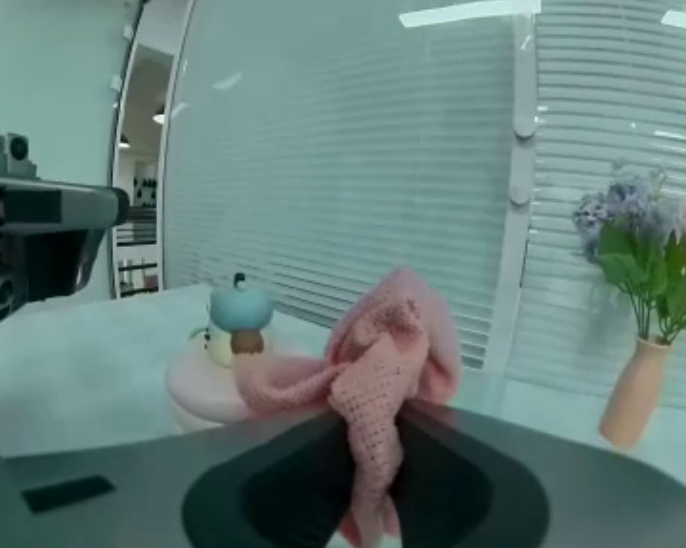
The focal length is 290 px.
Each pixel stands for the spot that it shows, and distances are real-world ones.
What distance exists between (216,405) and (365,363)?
0.186 feet

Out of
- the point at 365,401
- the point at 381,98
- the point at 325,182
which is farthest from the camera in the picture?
the point at 325,182

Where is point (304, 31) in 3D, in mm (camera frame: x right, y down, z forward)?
(-102, -563, 546)

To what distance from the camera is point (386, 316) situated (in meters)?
0.109

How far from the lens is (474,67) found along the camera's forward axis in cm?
37.1

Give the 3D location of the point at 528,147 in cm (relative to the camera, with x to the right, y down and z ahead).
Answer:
(26.3, -18.0, 33.9)

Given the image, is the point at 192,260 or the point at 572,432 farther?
the point at 192,260

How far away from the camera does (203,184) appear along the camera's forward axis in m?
0.820

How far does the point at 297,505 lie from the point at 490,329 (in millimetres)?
418

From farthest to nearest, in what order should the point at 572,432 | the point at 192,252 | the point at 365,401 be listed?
the point at 192,252 > the point at 572,432 > the point at 365,401

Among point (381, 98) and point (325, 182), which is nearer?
point (381, 98)

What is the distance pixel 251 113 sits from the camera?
66.9cm

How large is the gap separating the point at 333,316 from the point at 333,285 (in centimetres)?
6.5

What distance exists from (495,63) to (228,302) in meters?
0.506

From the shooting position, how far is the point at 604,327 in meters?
0.321

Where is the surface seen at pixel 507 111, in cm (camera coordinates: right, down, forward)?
(24.8, -24.8, 35.8)

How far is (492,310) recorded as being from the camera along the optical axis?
1.371 feet

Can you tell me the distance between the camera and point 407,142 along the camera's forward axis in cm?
46.0

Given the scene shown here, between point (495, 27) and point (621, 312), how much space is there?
49.0cm

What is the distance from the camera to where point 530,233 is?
366mm

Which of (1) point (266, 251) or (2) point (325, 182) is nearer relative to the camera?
(2) point (325, 182)

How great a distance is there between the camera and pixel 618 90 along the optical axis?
255 millimetres

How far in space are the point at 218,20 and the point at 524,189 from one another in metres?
1.064
